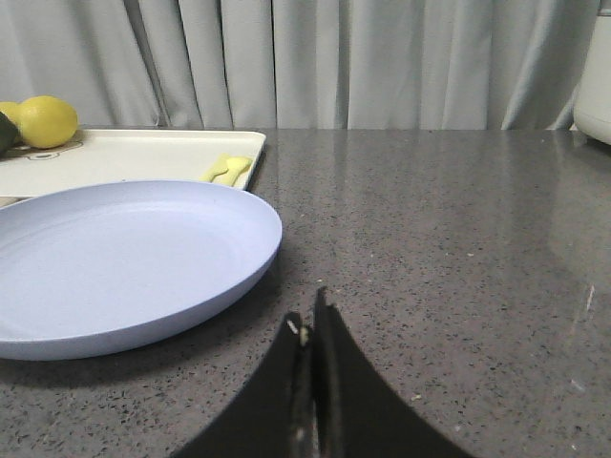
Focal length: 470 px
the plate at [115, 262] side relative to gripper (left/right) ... left
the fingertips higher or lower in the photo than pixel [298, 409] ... higher
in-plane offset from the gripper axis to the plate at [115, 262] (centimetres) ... left 14.1 / down 8.1
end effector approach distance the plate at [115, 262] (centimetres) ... 21.3
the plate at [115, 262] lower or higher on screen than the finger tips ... higher
